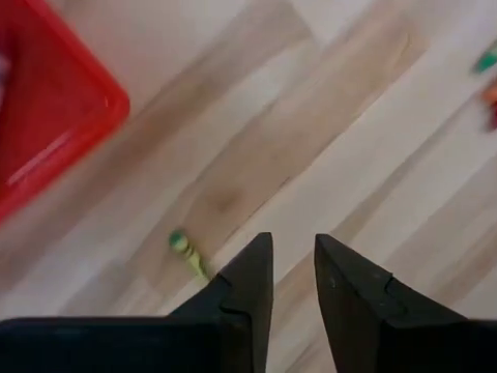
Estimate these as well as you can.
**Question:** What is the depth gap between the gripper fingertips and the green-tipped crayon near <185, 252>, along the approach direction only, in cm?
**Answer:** About 7.7 cm, forward only.

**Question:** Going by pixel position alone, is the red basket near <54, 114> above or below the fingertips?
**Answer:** The red basket near <54, 114> appears above the fingertips in the camera image.

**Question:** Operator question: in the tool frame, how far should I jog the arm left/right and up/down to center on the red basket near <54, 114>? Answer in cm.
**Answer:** It's 11.3 cm to the left and 3.4 cm up in the gripper's frame.

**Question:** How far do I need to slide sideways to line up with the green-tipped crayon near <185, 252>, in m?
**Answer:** Probably 0.057 m to the left.

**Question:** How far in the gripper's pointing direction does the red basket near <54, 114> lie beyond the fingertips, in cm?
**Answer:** Looks like 6.8 cm.

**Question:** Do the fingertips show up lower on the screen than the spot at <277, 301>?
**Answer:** No.

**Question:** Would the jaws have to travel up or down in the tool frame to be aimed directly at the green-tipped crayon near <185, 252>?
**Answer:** Move down.

